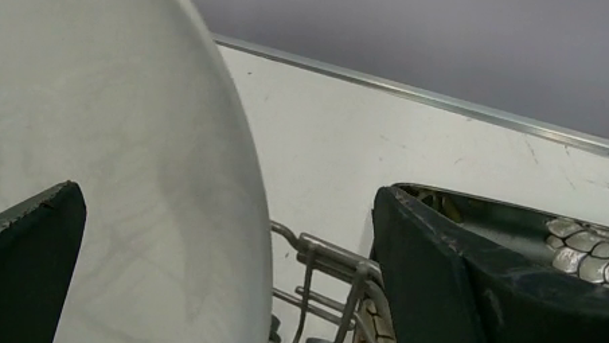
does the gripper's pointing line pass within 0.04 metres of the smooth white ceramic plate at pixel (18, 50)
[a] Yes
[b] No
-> b
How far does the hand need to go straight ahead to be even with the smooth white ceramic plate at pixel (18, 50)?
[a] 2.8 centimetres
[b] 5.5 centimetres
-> b
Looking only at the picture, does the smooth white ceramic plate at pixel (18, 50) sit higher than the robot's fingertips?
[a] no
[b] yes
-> b
